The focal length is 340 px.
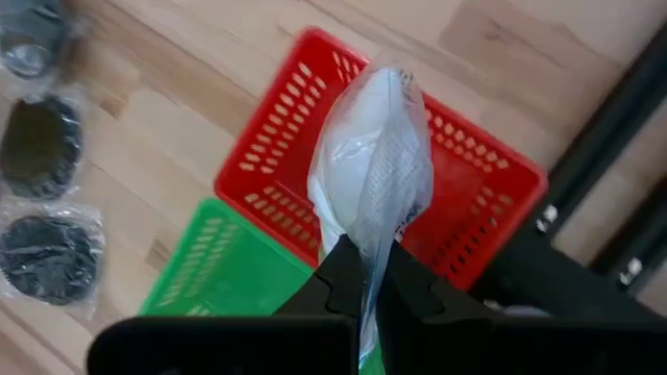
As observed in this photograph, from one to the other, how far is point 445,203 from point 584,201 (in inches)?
3.44

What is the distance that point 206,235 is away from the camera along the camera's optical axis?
225 mm

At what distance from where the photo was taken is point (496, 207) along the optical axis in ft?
0.641

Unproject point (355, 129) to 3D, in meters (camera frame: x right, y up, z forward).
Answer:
(0.006, 0.017, 0.099)

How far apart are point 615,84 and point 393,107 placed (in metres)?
0.198

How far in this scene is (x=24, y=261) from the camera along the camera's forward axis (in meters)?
0.289

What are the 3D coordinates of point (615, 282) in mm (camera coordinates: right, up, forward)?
(171, -57, 204)

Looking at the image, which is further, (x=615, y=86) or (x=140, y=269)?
(x=140, y=269)

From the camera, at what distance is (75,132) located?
0.283 meters

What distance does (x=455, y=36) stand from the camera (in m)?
0.224

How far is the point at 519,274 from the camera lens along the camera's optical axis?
205 mm

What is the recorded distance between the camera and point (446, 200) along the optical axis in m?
0.228

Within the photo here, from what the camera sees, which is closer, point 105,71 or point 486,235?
point 486,235

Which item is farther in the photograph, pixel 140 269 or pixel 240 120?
pixel 140 269

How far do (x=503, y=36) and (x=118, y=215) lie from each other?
324 mm

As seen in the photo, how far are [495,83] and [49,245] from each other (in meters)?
0.376

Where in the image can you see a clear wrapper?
[372,168]

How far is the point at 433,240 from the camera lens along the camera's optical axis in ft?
0.758
